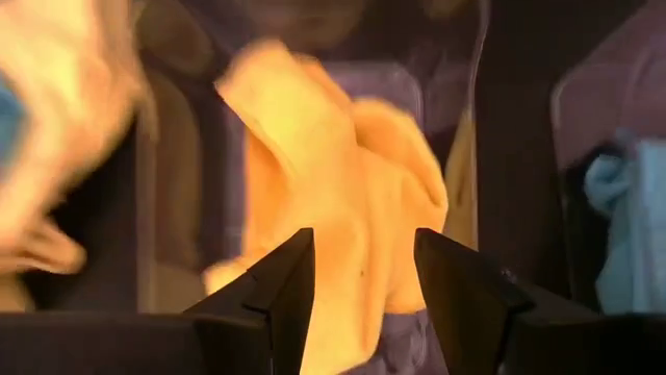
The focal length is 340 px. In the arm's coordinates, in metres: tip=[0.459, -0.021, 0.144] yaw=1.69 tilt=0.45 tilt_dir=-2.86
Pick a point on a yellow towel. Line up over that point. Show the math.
Yellow towel: at (343, 177)
Going straight down, the gripper lands at: (365, 240)
Gap right in the picture ≈ -0.011 m
Gap up in the picture ≈ 0.034 m
Picture right, in the arm's axes = (cos(yaw), sin(yaw)) = (cos(1.69), sin(1.69)) = (-0.119, 0.993)
Picture up, in the arm's axes = (-sin(yaw), cos(yaw)) = (-0.993, -0.119)
Move = gap right × picture right + gap up × picture up = -0.011 × (-0.119, 0.993) + 0.034 × (-0.993, -0.119) = (-0.032, -0.015) m
Goal = tip + move = (0.459, -0.021) + (-0.032, -0.015) = (0.427, -0.036) m
Distance to move = √((-0.032)² + (-0.015)²) = 0.035 m
Lined up to begin with (within 0.02 m)? 0.035 ≥ 0.02, so no
